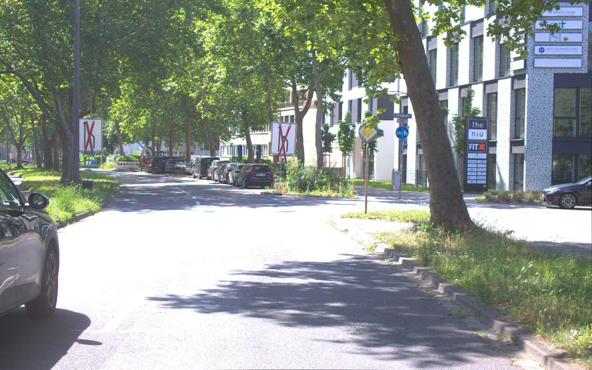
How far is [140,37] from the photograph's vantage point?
173ft

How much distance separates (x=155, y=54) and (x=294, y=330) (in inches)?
2027

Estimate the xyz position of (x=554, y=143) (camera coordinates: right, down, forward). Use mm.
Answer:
(13876, -1989, 56268)

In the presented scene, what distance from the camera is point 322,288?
44.3 feet

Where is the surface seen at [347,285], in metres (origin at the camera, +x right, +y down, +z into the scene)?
(0.70, 1.35, 13.73)

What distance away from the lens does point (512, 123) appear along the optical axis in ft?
195

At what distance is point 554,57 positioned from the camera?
184 ft

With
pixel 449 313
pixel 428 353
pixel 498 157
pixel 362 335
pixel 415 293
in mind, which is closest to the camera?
pixel 428 353

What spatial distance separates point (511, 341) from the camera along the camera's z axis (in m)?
9.33

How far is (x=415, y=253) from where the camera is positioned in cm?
1740

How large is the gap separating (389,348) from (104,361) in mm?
2423

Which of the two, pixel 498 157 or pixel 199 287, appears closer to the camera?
pixel 199 287

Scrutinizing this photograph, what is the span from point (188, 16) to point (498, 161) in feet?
68.3

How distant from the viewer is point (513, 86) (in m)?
59.5

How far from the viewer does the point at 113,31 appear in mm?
51788

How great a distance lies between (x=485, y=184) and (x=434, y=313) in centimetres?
4250

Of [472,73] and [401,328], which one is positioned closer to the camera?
[401,328]

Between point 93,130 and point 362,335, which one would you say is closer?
point 362,335

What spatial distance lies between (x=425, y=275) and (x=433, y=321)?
4291mm

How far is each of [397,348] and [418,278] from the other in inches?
222

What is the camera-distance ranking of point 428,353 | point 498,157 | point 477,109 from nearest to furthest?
point 428,353, point 477,109, point 498,157

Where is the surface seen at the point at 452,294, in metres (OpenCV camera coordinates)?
(1.91, 1.35, 12.72)

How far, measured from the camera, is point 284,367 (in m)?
8.17
